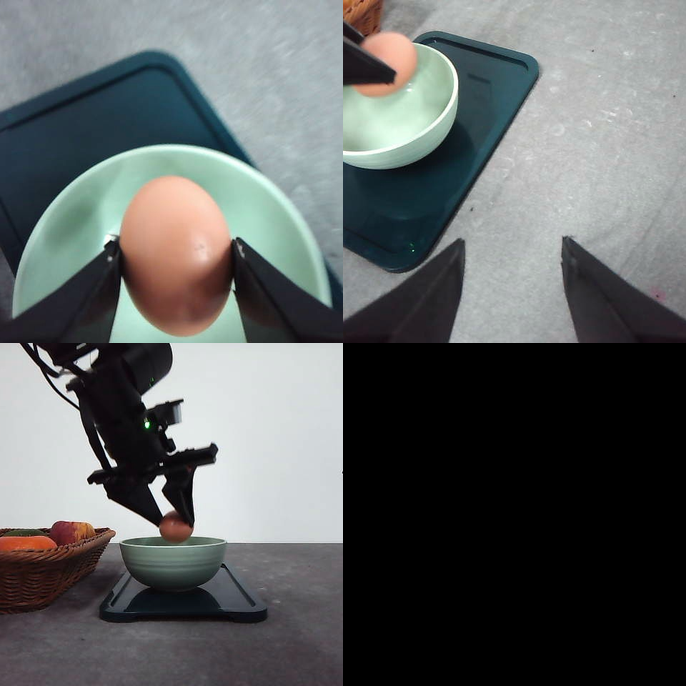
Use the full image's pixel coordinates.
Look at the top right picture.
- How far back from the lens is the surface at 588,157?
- The depth is 30 centimeters.
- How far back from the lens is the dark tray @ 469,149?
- The depth is 31 centimeters.
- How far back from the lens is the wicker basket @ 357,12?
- The depth is 34 centimeters.
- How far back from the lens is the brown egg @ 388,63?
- The depth is 24 centimeters.
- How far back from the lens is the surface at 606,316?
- The depth is 8 centimeters.
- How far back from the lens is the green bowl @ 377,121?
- The depth is 32 centimeters.
